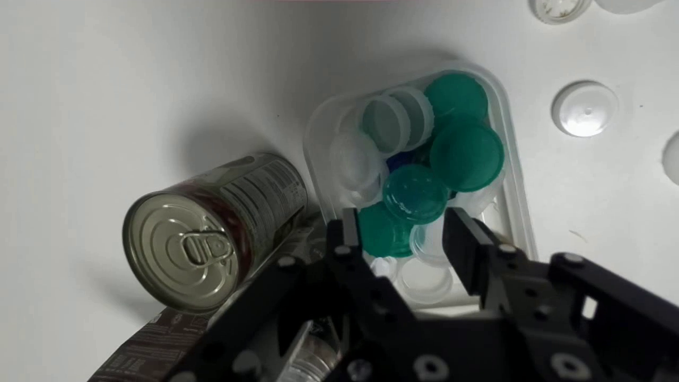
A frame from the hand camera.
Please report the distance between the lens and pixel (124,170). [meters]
roughly 0.334 meters
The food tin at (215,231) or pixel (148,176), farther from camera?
pixel (148,176)
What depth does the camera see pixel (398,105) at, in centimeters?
roughly 21.8 centimeters
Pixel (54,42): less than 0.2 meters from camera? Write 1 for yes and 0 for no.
0
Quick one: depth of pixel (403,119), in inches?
roughly 8.6 inches
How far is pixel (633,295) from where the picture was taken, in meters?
roughly 0.102 meters
